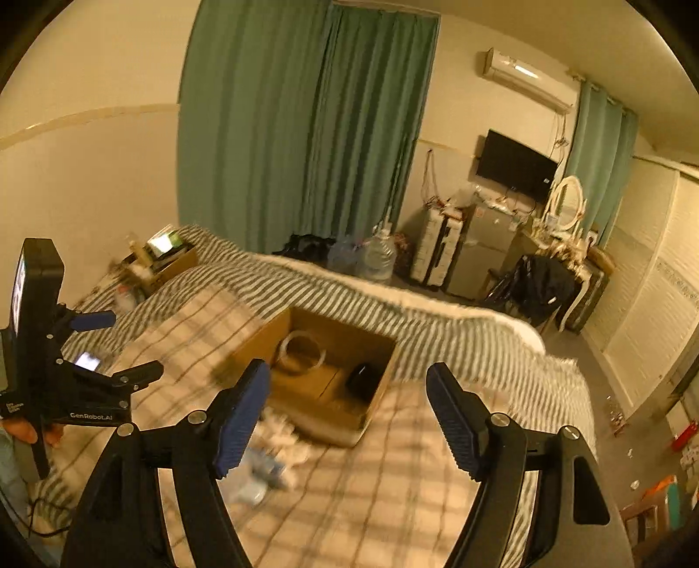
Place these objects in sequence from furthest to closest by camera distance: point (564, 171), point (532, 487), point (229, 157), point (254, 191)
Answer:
point (564, 171), point (254, 191), point (229, 157), point (532, 487)

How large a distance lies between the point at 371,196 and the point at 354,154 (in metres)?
0.425

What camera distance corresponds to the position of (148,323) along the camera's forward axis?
0.487 m

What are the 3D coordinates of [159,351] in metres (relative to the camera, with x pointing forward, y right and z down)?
(0.385, -0.336, 0.104)

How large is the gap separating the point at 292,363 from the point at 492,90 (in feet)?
8.359

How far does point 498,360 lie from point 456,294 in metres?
1.779

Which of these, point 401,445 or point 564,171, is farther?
point 564,171

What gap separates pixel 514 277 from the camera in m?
1.342

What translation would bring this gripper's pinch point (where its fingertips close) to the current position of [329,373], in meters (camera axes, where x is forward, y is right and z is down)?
(0.389, -0.041, 0.122)

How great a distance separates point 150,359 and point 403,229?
7.656 feet

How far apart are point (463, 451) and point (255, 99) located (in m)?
1.687

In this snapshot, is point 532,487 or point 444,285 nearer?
point 532,487

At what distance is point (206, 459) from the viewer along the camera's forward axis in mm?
60

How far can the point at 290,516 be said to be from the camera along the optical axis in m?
0.238

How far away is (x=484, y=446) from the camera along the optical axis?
0.068 metres

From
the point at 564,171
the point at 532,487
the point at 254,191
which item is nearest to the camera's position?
the point at 532,487

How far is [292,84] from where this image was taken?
1463 millimetres

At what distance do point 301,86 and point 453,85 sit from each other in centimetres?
126.9

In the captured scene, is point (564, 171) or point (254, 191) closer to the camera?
point (254, 191)

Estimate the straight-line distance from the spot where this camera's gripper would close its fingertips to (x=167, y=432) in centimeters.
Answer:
8.9

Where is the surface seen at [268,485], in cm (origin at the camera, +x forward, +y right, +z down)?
(28.8, -11.0, 26.2)

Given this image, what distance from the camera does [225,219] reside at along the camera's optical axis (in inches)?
53.36

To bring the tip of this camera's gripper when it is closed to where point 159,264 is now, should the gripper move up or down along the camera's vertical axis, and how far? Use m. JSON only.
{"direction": "up", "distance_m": 0.114}

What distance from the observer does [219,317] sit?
1.635ft

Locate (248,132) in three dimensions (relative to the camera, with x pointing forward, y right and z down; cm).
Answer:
(124.9, -56.9, -90.7)

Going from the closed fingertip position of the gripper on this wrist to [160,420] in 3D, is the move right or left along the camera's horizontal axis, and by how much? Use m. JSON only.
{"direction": "left", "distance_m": 0.271}

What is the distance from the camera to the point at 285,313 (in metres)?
0.511
